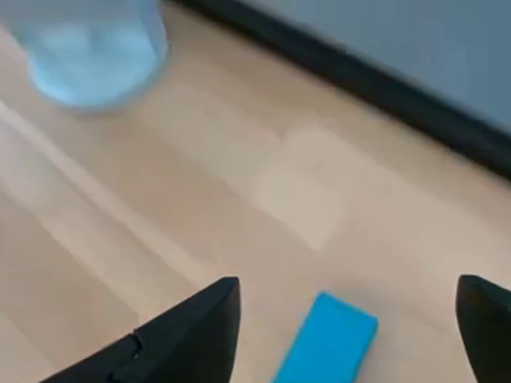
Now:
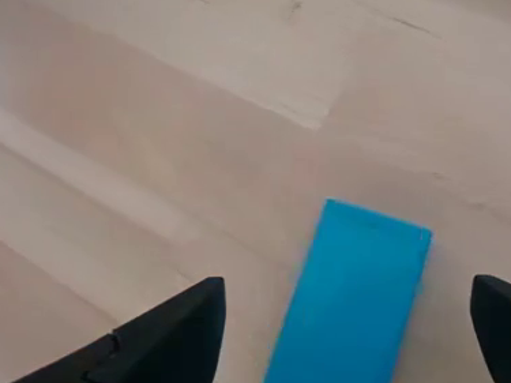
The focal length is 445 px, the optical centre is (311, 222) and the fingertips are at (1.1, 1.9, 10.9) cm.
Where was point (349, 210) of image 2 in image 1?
[332, 299]
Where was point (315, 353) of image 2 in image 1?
[300, 382]
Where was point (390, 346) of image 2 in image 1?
out of view
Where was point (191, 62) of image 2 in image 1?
[250, 190]
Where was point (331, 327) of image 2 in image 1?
[312, 368]
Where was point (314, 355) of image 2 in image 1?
[299, 382]
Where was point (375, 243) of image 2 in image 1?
[344, 321]
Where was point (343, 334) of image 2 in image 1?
[318, 373]
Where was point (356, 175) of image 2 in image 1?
[338, 279]
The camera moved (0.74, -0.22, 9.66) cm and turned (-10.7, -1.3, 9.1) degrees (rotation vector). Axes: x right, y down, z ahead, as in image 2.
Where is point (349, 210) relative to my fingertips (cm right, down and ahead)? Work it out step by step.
Match in image 1: (332, 299)
Lens distortion: small
Without the rotation = (332, 299) rotated by (10.7, 1.3, -9.1) degrees = (347, 211)
Shift in x = 347 - 349 = -2 px, too small to triangulate
Depth ≈ 13.6 cm
Right of the camera = (x - centre x) · depth / focal length = (349 - 311) · 13.6 / 445 = 1.2 cm
Down from the camera = (y - centre y) · depth / focal length = (210 - 222) · 13.6 / 445 = -0.4 cm
From the fingertips = (right, down, depth) - fingertips = (1.2, -0.4, 13.6) - (1.1, 1.9, 10.9) = (0.1, -2.3, 2.7) cm
Would the fingertips close on that exact spot? no
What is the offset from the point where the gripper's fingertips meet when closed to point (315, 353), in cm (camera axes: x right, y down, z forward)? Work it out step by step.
Match in image 1: (300, 382)
Lens distortion: small
Without the rotation = (300, 382) rotated by (10.7, 1.3, -9.1) degrees = (328, 292)
Shift in y = 292 - 353 = -61 px
Pixels from centre = 292 - 222 = 70 px
Depth = (focal length · move down - pixels from centre · move ahead) / shift = (445 · (-0.22) - 70 · 9.66) / (-61) = (-97.9 - 676.2) / (-61) = -774.1 / (-61) = 12.7 cm
Right of the camera = (x - centre x) · depth / focal length = (315 - 311) · 12.7 / 445 = 0.1 cm
Down from the camera = (y - centre y) · depth / focal length = (353 - 222) · 12.7 / 445 = 3.7 cm
From the fingertips = (right, down, depth) - fingertips = (0.1, 3.7, 12.7) - (1.1, 1.9, 10.9) = (-1.0, 1.8, 1.8) cm
Would the fingertips close on that exact spot? no
